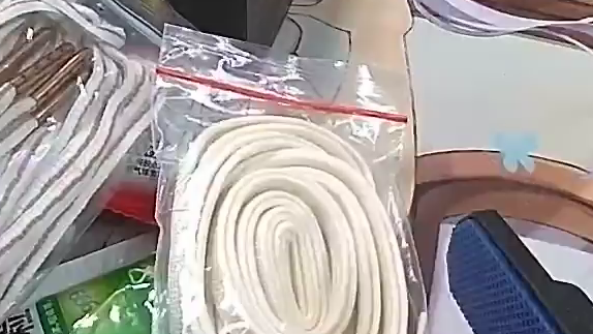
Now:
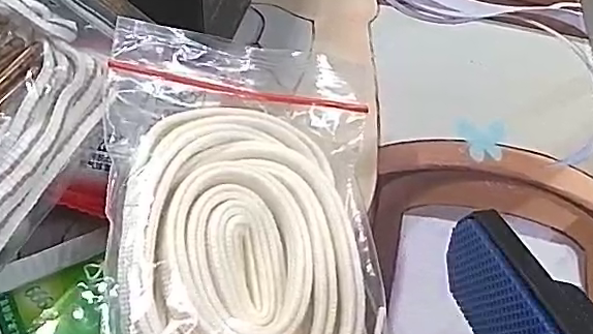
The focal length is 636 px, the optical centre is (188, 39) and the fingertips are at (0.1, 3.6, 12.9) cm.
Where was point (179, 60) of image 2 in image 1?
[224, 68]
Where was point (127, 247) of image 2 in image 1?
[178, 252]
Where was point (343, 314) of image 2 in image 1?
[387, 319]
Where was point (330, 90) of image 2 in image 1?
[370, 100]
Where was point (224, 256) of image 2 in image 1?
[272, 262]
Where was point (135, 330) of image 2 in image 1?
out of view
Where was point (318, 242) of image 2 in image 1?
[362, 249]
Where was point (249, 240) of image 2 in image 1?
[295, 246]
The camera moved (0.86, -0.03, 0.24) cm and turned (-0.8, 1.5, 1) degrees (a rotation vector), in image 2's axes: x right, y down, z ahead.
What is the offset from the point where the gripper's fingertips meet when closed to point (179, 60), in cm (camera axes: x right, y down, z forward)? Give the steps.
Same point in image 1: (224, 68)
Lens distortion: small
Without the rotation = (224, 68) rotated by (0.8, -1.5, -1) degrees = (208, 59)
Parallax in x = 208 - 179 = 29 px
Pixels from centre = 208 - 188 = 20 px
Depth = (focal length × move right - pixels from centre × move ahead) / parallax = (636 × 0.86 - 20 × 0.24) / 29 = (546.96 - 4.8) / 29 = 542.16 / 29 = 18.7 cm
Right of the camera = (x - centre x) × depth / focal length = (179 - 188) × 18.7 / 636 = -0.3 cm
Down from the camera = (y - centre y) × depth / focal length = (60 - 39) × 18.7 / 636 = 0.6 cm
From the fingertips = (right, down, depth) - fingertips = (-0.3, 0.6, 18.7) - (0.1, 3.6, 12.9) = (-0.4, -3.0, 5.8) cm
If I closed now, would that point be between the fingertips? no
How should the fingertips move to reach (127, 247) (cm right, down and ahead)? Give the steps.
Same point in image 1: (178, 252)
Lens distortion: too large to triangulate
Depth by eye ≈ 13.4 cm
Right of the camera ≈ -1.3 cm
Down from the camera ≈ 4.6 cm
From the fingertips = (right, down, depth) - fingertips = (-1.3, 4.6, 13.4) - (0.1, 3.6, 12.9) = (-1.4, 1.0, 0.5) cm
If I closed now, would that point be between the fingertips? maybe
